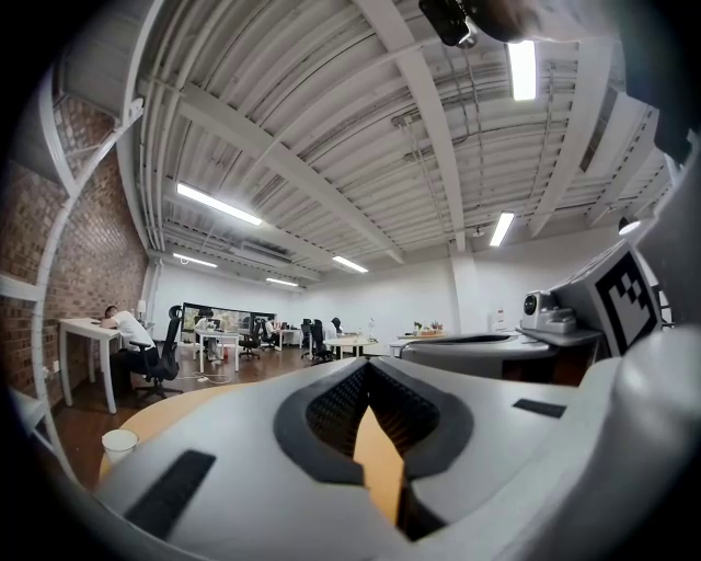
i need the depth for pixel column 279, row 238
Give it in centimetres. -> 296.1
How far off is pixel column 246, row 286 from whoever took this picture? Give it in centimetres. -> 417.0
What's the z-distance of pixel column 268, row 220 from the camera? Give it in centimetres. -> 267.4
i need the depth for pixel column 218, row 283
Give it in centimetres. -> 359.5
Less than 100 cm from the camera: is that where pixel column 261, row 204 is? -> Nope
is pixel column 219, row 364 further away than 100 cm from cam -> Yep
